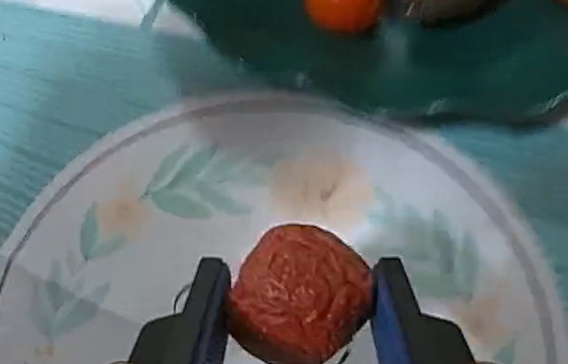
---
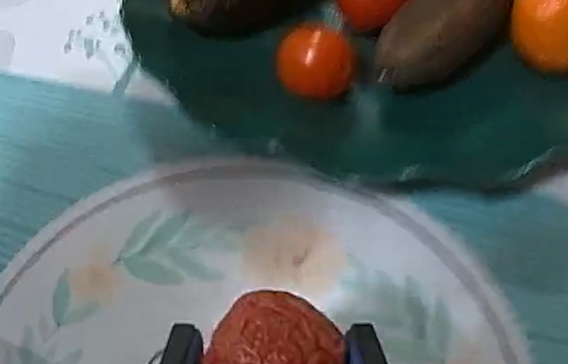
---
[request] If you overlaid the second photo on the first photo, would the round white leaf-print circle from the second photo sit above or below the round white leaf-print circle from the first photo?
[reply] Below
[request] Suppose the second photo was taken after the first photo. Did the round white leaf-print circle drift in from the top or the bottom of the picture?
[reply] The top
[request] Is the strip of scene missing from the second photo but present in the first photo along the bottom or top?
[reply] Bottom
